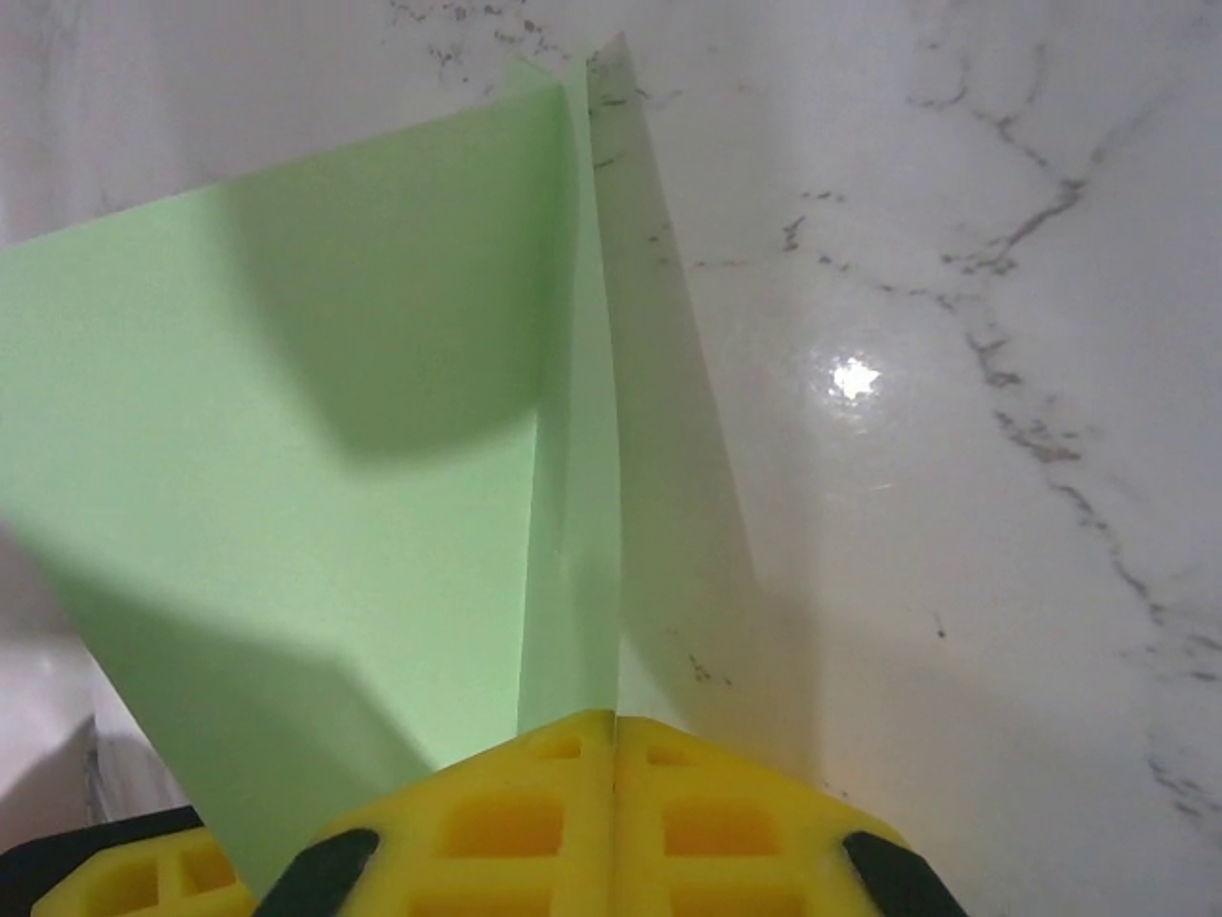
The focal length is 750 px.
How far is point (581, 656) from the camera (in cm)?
10.2
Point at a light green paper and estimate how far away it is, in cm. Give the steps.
Pixel: (308, 392)
Opposite edges: (59, 591), (614, 419)
Span in the image = sqrt((614 - 59)**2 + (591 - 419)**2) = 581 px
True span ~ 8.3 cm
Distance = focal length * true span / span in the image = 750 * 8.3 / 581 = 10.7 cm
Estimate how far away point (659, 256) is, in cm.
9.1
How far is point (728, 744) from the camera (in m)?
0.09
